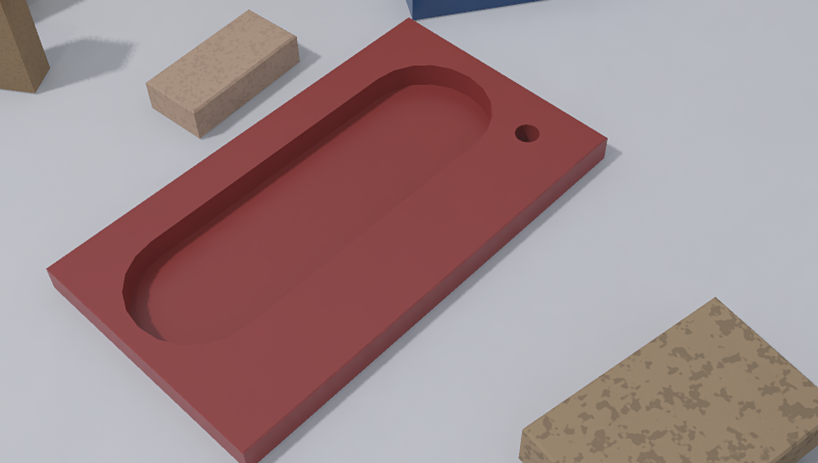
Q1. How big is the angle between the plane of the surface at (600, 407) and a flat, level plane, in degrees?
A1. Approx. 0°

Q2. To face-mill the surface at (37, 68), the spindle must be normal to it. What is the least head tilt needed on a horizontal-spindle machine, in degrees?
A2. Approx. 0°

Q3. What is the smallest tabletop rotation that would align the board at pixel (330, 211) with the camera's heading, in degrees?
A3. Approx. 45°

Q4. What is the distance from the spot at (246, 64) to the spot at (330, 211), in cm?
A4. Approx. 7.1 cm

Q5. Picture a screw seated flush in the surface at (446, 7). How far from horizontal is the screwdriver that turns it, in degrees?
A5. Approx. 0°

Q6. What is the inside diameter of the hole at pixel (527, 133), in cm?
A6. Approx. 0.9 cm

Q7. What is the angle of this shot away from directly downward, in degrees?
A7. Approx. 39°

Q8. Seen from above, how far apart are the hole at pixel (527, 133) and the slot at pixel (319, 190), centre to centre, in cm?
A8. Approx. 7.7 cm

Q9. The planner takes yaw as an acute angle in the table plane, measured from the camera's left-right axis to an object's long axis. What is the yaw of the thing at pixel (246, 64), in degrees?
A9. Approx. 50°

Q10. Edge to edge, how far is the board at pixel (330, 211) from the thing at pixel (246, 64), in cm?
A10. Approx. 1.7 cm

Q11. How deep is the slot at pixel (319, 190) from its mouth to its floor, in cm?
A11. Approx. 1.0 cm

